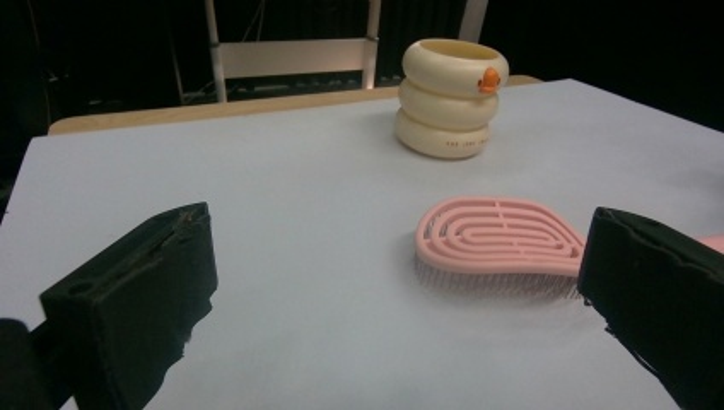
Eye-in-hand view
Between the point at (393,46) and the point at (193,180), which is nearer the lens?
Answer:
The point at (193,180), I think.
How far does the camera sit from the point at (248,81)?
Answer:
Around 81.6 in.
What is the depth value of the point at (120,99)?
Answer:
About 64.8 in.
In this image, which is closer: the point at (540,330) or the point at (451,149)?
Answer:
That's the point at (540,330).
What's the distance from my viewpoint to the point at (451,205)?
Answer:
Depth: 9.9 in.
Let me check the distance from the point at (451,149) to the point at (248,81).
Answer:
Estimated: 77.1 in.
